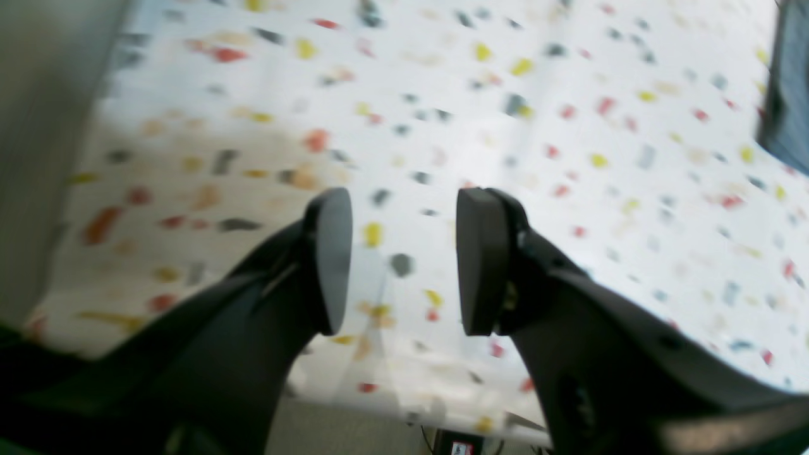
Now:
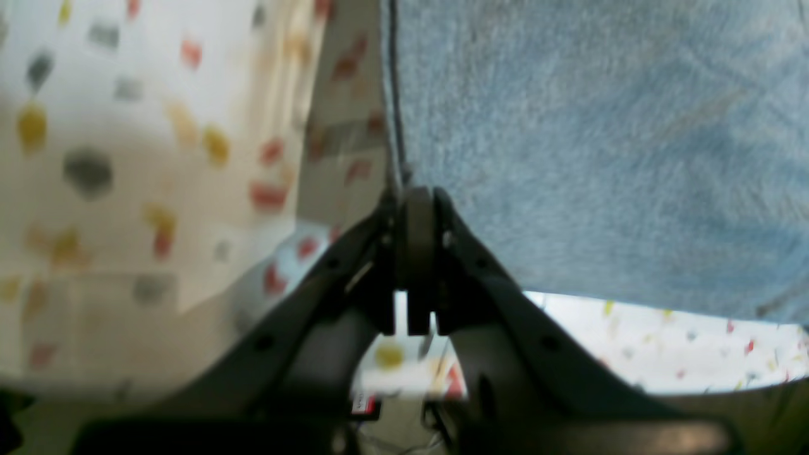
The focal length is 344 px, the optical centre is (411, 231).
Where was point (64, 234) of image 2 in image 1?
[381, 305]
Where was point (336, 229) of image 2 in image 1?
hidden
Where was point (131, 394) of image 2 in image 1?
[417, 419]
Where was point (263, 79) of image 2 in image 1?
hidden
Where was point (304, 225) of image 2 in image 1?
hidden
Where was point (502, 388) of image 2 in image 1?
on the gripper
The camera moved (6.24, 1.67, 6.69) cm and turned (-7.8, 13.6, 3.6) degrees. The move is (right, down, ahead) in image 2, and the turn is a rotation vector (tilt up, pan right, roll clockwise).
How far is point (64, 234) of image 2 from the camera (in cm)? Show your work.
Match in image 1: (381, 305)
Lens distortion: small
Corrected for the turn = (381, 305) rotated by (7.8, -13.6, -3.6) degrees = (300, 264)
Parallax in x = 300 − 64 = 236 px
Pixels from centre = 300 − 411 = -111 px
Depth = (focal length × move right − pixels from centre × move ahead) ÷ parallax = (344 × 6.24 − (-111) × 6.69) ÷ 236 = (2146.56 − (-742.59)) ÷ 236 = 2889.15 ÷ 236 = 12.2 cm
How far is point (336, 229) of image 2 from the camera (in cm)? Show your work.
Match in image 1: hidden, so can't triangulate
Depth ≈ 14.5 cm
